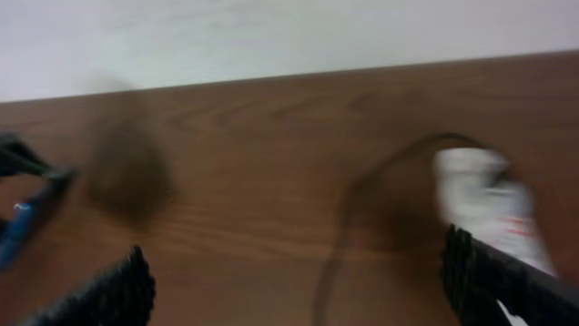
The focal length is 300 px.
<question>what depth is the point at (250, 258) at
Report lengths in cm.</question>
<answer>I'd estimate 36.9 centimeters.</answer>
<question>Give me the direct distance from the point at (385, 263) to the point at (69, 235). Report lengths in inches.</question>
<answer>It comes to 18.0 inches.</answer>
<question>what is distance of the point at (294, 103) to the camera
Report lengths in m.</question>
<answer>It's about 0.517 meters away.</answer>
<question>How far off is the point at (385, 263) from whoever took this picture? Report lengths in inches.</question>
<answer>It's roughly 13.3 inches from the lens.</answer>
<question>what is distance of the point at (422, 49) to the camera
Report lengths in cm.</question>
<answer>It's 49.0 centimeters away.</answer>
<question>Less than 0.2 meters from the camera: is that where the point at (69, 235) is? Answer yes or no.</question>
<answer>No.</answer>
